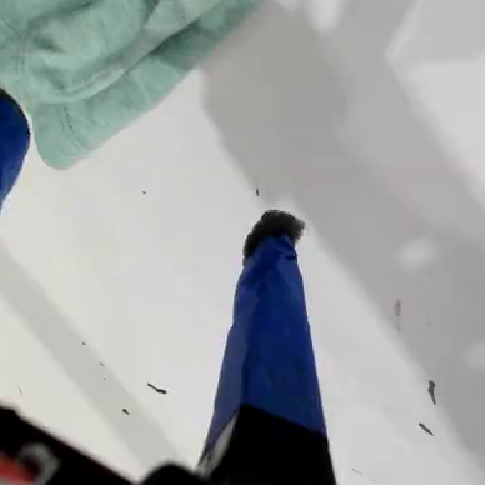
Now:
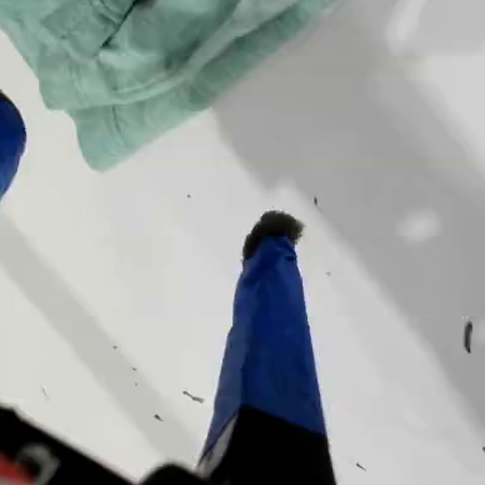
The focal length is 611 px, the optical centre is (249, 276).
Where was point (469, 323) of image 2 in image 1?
[397, 300]
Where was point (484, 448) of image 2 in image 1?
[420, 424]
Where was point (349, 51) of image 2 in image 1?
[275, 48]
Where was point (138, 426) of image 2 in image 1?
[108, 422]
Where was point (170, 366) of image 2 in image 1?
[135, 360]
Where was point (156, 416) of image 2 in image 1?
[124, 410]
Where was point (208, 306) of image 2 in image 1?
[166, 298]
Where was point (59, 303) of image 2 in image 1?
[30, 301]
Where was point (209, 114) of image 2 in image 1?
[156, 110]
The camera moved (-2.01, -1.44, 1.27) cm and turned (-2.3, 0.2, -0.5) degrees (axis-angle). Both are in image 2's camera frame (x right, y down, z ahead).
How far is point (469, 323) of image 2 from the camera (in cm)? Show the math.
Same point in image 1: (397, 300)
Lens distortion: small
Without the rotation = (397, 300) rotated by (2.3, -0.2, 0.5) degrees = (395, 277)
Shift in x = 395 - 469 = -74 px
Pixels from centre = 395 - 249 = 146 px
Depth = (focal length * move right - pixels from centre * move ahead) / shift = (611 * (-2.01) - 146 * 1.27) / (-74) = (-1228.11 - 185.42) / (-74) = -1413.53 / (-74) = 19.1 cm
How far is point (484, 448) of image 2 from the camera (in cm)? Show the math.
Same point in image 1: (420, 424)
Lens distortion: small
Without the rotation = (420, 424) rotated by (2.3, -0.2, 0.5) degrees = (415, 400)
Shift in x = 415 - 484 = -69 px
Pixels from centre = 415 - 249 = 166 px
Depth = (focal length * move right - pixels from centre * move ahead) / shift = (611 * (-2.01) - 166 * 1.27) / (-69) = (-1228.11 - 210.82) / (-69) = -1438.93 / (-69) = 20.9 cm
